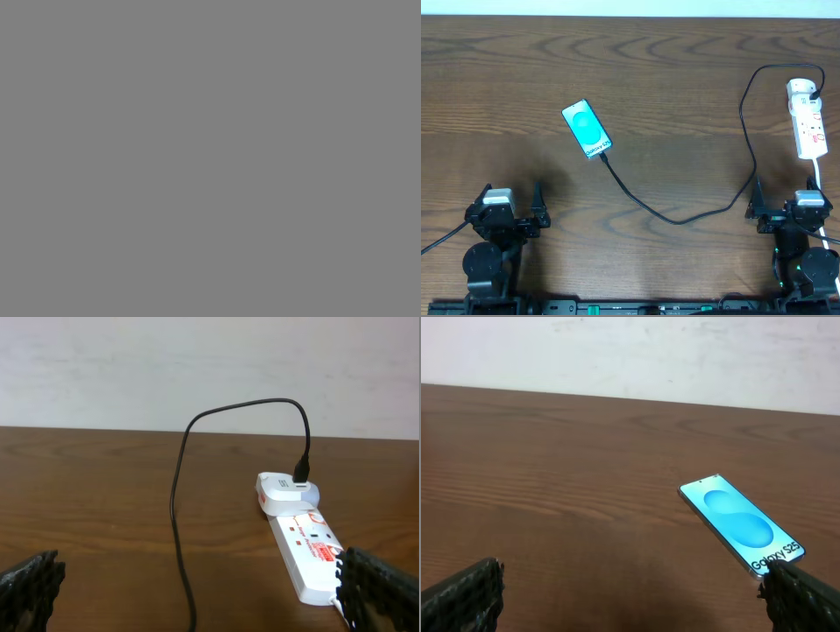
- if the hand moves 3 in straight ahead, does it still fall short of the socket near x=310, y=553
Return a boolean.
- True
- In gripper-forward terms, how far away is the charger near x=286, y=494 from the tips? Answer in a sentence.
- The fingertips would draw level with the charger near x=286, y=494 after a forward move of 8.9 in.
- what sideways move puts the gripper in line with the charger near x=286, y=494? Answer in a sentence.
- To line the gripper up with the charger near x=286, y=494, it needs to move 4.3 in right.
